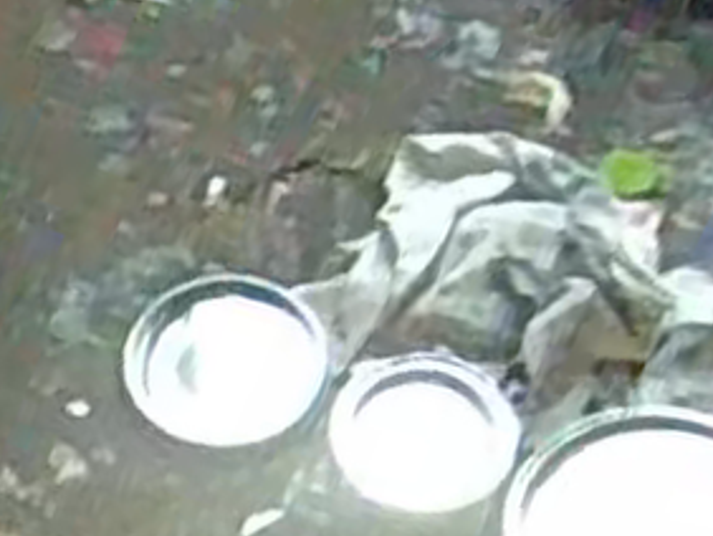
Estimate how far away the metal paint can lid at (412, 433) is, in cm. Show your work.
Edge pixels: (326, 433), (521, 433)
True size ≈ 7.9 cm
Apparent size = 521 - 326 = 195 px
Focal length ≈ 1840 px
Distance = focal length · true size / apparent size = 1840 · 7.9 / 195 = 74.5 cm
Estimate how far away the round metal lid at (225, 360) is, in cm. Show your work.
Edge pixels: (121, 362), (332, 363)
True size ≈ 9.6 cm
Apparent size = √((332 - 121)² + (363 - 362)²) = 211 px
Distance = focal length · true size / apparent size = 1840 · 9.6 / 211 = 83.7 cm
